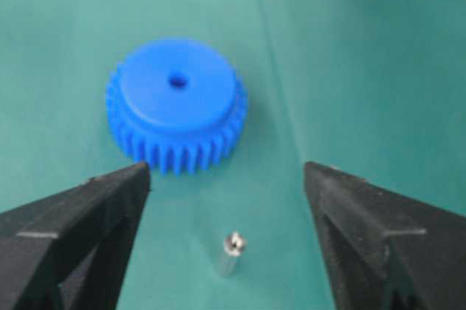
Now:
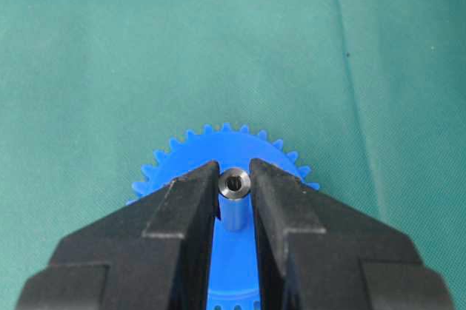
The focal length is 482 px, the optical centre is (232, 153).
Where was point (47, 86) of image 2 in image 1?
[65, 36]
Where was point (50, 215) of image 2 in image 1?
[64, 107]
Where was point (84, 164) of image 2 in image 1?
[88, 80]
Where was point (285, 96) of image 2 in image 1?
[227, 47]
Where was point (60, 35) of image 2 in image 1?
[75, 9]
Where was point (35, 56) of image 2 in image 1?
[58, 20]
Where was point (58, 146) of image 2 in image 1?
[71, 69]
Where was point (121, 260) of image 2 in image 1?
on the gripper
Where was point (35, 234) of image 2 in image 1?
[52, 117]
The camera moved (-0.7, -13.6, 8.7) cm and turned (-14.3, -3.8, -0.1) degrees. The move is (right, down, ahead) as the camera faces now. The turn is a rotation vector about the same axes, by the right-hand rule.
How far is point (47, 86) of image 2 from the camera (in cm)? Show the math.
Match in image 1: (65, 36)
Lens distortion: small
Without the rotation = (65, 36) rotated by (14.3, 3.8, 0.1) degrees = (86, -99)
Shift in y = -99 - 86 = -185 px
Pixels from centre = -99 - 153 = -252 px
Depth = (focal length × move down - pixels from centre × move ahead) / shift = (482 × (-13.6) - (-252) × 8.7) / (-185) = (-6555.2 - (-2192.4)) / (-185) = -4362.8 / (-185) = 23.6 cm
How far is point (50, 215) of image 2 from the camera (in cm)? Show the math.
Match in image 1: (64, 107)
Lens distortion: small
Without the rotation = (64, 107) rotated by (14.3, 3.8, 0.1) degrees = (91, -18)
Shift in y = -18 - 215 = -233 px
Pixels from centre = -18 - 153 = -171 px
Depth = (focal length × move down - pixels from centre × move ahead) / shift = (482 × (-13.6) - (-171) × 8.7) / (-233) = (-6555.2 - (-1487.7)) / (-233) = -5067.5 / (-233) = 21.7 cm
